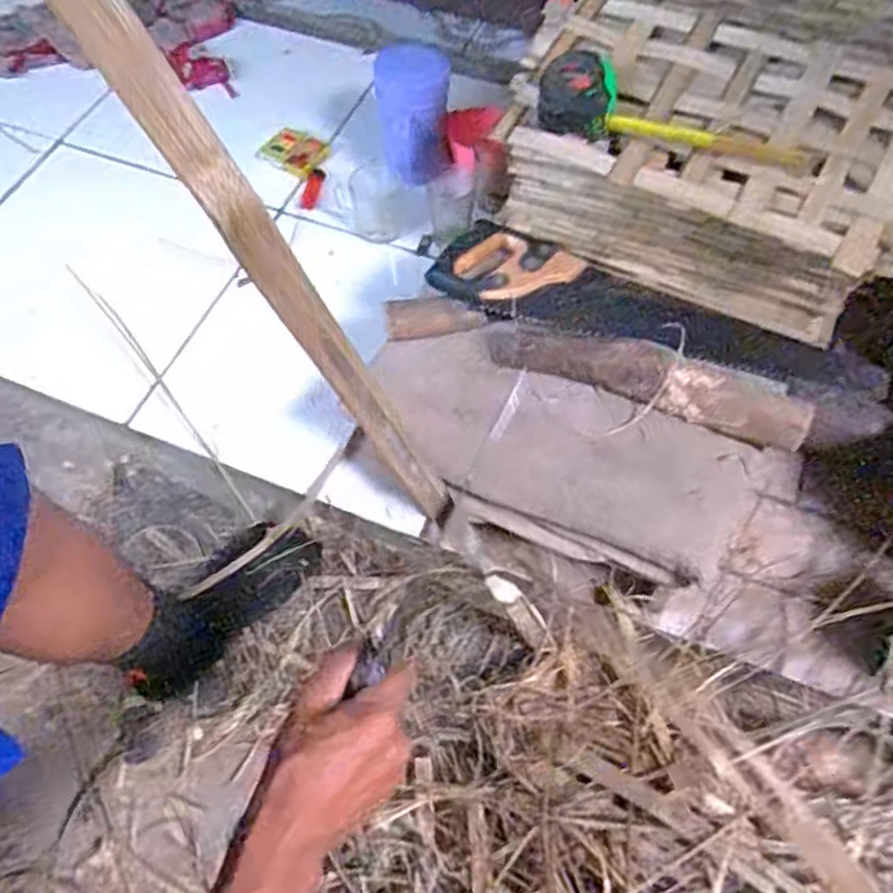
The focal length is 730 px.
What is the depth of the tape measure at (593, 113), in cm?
70.4
